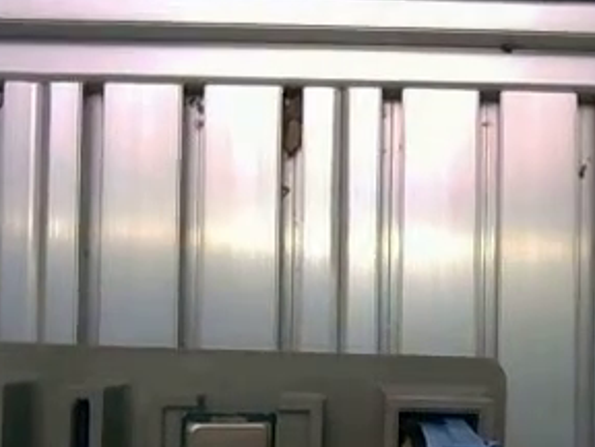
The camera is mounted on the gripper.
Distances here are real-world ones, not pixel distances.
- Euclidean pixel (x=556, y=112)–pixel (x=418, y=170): 6.2 cm
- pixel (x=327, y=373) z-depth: 31.8 cm
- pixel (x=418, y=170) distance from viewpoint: 33.5 cm
